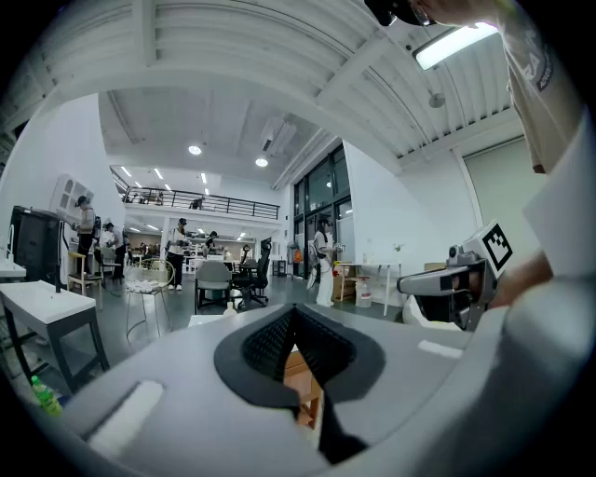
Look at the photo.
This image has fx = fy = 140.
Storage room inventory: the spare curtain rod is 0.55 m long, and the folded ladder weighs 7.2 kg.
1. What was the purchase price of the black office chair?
The photo cannot show its price.
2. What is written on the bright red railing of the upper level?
The railing is dark, not bright red.
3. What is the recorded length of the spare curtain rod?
0.55 m
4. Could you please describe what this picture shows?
It is a fisheye view from a gripper of a spacious, white-walled workspace with a railed upper level, where several people stand among chairs and tables.
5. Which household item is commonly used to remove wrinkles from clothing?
An iron.
6. Which is at less depth: the bottle seen at [229, 308] or the spot at pixel [287, 219]?
The bottle seen at [229, 308].
